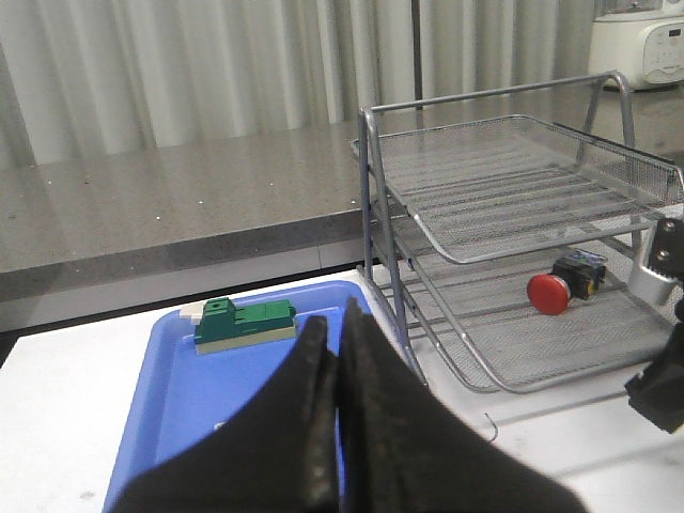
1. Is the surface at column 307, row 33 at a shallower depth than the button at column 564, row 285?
no
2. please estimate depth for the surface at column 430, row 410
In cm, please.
The surface at column 430, row 410 is at a depth of 7.9 centimeters.
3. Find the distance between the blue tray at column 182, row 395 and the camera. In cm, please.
Measured from the camera, the blue tray at column 182, row 395 is 55.7 centimeters away.
